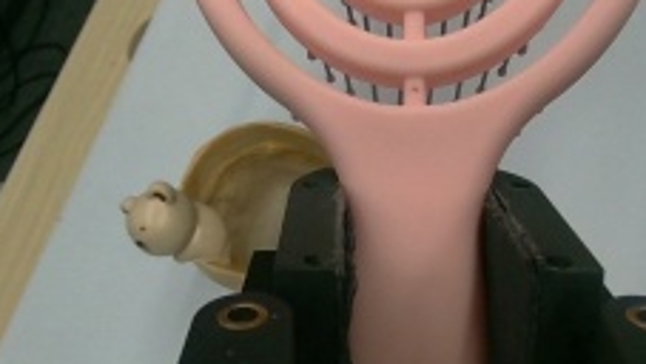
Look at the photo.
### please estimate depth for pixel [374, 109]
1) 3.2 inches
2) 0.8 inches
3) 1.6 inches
1

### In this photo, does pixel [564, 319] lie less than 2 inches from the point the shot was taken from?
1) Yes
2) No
2

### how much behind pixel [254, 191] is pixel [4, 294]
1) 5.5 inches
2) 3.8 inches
1

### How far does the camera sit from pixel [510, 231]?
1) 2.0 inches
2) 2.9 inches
2

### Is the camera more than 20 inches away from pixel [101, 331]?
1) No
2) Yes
1

